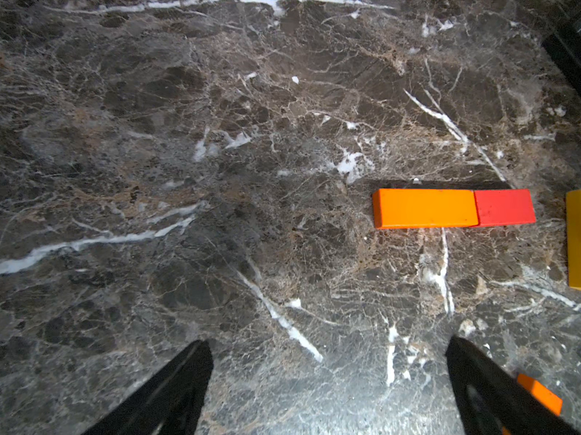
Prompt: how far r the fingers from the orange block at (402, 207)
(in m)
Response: 0.129

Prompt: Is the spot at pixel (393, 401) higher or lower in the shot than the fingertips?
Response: lower

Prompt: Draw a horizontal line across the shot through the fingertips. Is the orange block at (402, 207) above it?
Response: yes

